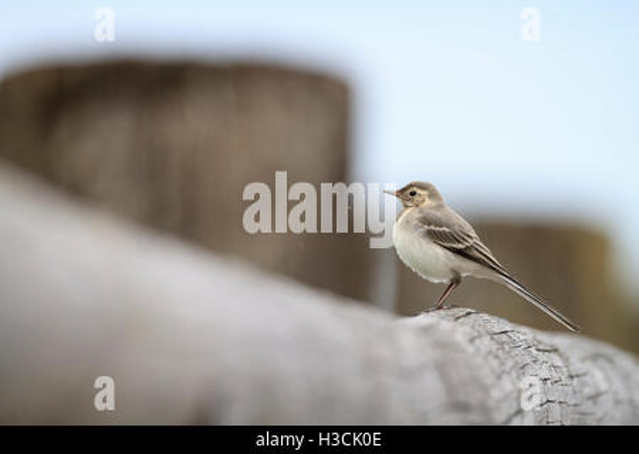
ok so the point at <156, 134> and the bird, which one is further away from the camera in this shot point at <156, 134>
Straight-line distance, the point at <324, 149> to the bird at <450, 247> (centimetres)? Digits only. 26.3
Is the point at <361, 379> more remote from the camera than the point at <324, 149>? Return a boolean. false
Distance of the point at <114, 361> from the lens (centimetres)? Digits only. 51.8
